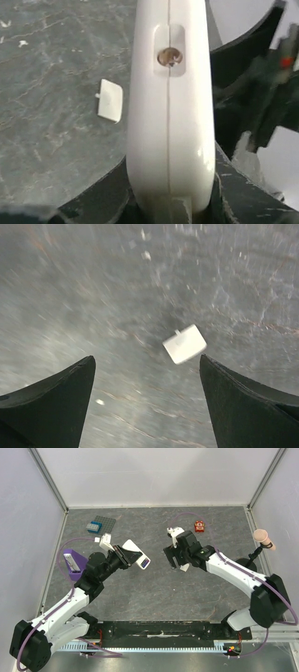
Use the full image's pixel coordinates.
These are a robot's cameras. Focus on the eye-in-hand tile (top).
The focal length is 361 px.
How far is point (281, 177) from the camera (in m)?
0.82
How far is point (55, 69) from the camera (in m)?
0.39
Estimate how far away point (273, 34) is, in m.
0.32
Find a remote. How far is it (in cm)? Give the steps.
Position in the image: (170, 89)
Opposite edges: (127, 127), (214, 127)
Apparent size = 214 - 127 = 87 px
Real size ≈ 1.7 cm
Depth = focal length × real size / apparent size = 361 × 1.7 / 87 = 7.1 cm
